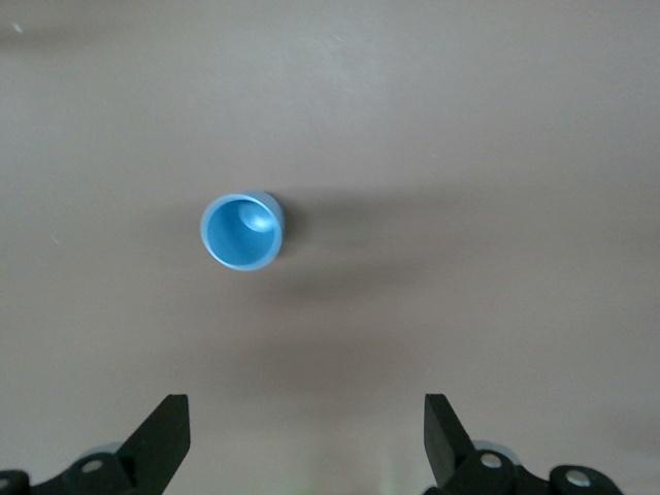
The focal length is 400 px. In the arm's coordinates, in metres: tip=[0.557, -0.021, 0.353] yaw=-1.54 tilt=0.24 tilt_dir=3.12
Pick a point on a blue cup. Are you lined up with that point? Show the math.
Blue cup: at (241, 226)
Spot straight below the gripper: (327, 210)
Offset right in the picture ≈ -0.105 m
Offset up in the picture ≈ -0.014 m
Picture right, in the arm's axes = (cos(yaw), sin(yaw)) = (cos(-1.54), sin(-1.54)) = (0.031, -1.000)
Picture up, in the arm's axes = (-sin(yaw), cos(yaw)) = (1.000, 0.031)
Move = offset right × picture right + offset up × picture up = -0.105 × (0.031, -1.000) + (-0.014) × (1.000, 0.031) = (-0.017, 0.105) m
New position = tip + move = (0.557, -0.021) + (-0.017, 0.105) = (0.540, 0.084) m
Distance to move = √((-0.017)² + 0.105²) = 0.106 m
Lined up (within 0.02 m)? 0.106 ≥ 0.02, so no
